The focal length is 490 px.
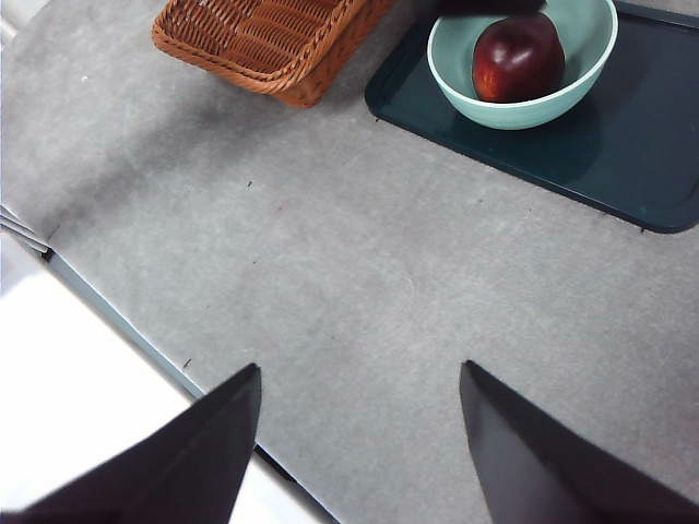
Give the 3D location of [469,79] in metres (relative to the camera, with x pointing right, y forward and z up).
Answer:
(0.084, 0.375, 0.138)

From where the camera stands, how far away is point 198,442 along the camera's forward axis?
0.281 ft

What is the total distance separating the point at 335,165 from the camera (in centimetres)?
40.7

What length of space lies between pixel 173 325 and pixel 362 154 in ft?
0.672

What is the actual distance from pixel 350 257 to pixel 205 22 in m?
0.301

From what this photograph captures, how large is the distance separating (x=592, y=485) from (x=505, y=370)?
241mm

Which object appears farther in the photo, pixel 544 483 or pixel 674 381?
pixel 674 381

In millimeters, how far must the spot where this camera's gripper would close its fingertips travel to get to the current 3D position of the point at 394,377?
205

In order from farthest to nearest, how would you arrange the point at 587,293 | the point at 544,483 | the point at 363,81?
the point at 363,81
the point at 587,293
the point at 544,483

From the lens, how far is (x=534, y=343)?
0.996ft

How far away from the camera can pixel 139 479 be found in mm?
74

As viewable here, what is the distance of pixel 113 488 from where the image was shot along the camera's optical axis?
7.2cm

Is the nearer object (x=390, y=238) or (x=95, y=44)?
(x=390, y=238)

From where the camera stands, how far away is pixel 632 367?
0.282m

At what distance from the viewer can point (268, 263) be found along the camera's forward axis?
388 mm

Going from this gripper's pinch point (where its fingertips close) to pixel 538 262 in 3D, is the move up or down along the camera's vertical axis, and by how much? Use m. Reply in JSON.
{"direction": "up", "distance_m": 0.028}

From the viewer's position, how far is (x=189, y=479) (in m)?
0.083

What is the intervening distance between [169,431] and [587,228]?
0.987 feet

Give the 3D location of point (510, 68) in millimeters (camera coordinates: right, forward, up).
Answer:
(100, 326, 127)

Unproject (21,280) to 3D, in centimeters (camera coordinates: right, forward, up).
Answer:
(-32.0, 47.0, -1.9)

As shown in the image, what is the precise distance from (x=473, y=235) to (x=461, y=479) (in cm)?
15.8

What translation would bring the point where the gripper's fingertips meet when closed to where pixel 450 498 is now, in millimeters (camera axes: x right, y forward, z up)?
(52, 160, -107)

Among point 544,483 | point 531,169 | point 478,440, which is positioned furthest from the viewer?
point 531,169

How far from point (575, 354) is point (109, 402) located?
337mm

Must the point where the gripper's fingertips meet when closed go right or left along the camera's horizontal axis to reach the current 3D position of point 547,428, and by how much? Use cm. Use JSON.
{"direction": "right", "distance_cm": 3.3}

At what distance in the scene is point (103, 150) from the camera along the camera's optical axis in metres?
0.508

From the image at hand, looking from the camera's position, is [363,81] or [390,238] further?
[363,81]
